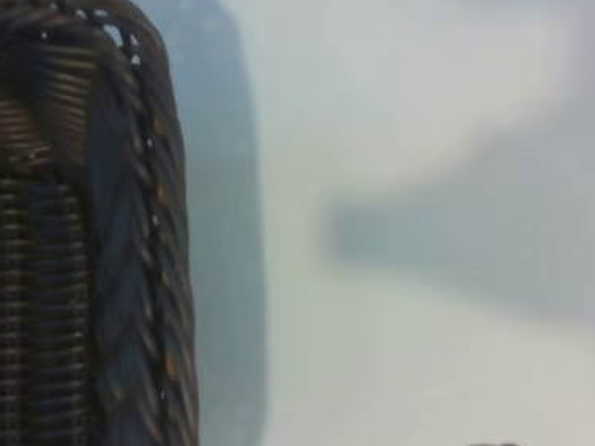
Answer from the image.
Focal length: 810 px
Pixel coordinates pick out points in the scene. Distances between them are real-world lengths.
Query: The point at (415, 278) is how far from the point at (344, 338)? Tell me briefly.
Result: About 0.040 m.
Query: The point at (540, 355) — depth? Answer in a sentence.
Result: The depth is 0.352 m.
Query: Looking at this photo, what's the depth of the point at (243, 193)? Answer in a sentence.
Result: I'd say 0.355 m.
